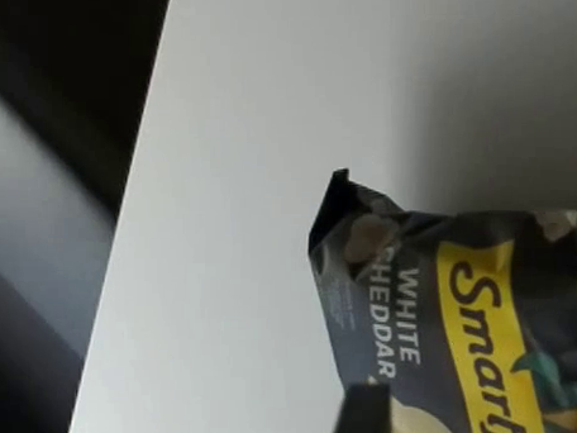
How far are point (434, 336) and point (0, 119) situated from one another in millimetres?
997

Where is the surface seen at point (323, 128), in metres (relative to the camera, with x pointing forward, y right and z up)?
(0.382, 0.015, 0.035)

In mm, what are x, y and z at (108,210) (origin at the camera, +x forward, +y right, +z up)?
(1046, -187, 3)

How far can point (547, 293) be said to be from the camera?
242 millimetres

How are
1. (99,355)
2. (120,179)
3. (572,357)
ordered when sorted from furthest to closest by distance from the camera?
(120,179)
(99,355)
(572,357)

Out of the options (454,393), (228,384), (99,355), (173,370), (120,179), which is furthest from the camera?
(120,179)

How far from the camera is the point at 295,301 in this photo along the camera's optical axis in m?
0.402

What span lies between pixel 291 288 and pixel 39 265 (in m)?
0.792

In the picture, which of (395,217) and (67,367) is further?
(67,367)

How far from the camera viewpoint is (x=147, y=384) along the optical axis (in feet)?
1.627

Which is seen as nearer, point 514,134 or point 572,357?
point 572,357

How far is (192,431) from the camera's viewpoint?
0.467 metres

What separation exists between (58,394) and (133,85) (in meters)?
0.447

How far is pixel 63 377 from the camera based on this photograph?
112.2 centimetres

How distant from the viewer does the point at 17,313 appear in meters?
1.193

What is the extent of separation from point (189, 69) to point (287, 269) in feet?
0.356

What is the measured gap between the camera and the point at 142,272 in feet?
1.615

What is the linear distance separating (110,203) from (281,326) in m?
0.672

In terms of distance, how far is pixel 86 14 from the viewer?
1.579 meters

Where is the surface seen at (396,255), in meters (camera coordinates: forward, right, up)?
(0.290, 0.034, -0.012)

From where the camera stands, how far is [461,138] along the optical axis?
32.7 centimetres

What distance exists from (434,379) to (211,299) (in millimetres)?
187

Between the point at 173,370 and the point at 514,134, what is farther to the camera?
the point at 173,370
